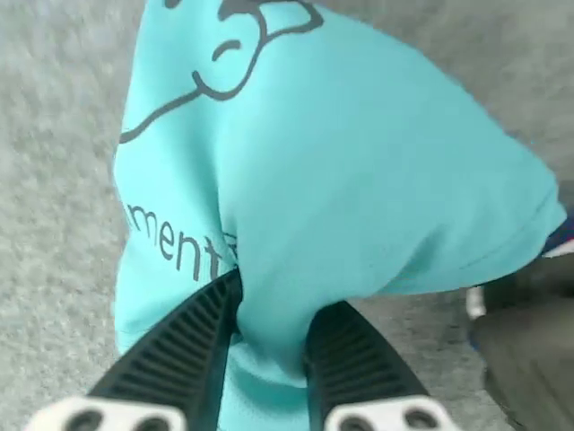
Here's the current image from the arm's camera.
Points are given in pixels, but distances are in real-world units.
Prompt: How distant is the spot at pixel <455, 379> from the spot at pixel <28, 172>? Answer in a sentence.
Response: The segment joining the spot at pixel <28, 172> and the spot at pixel <455, 379> has a length of 27.2 centimeters.

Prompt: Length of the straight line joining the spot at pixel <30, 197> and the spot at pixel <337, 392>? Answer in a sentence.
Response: The distance separating the spot at pixel <30, 197> and the spot at pixel <337, 392> is roughly 21.8 centimeters.

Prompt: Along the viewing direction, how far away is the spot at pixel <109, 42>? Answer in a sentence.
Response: The picture puts the spot at pixel <109, 42> at a depth of 20.8 centimeters.

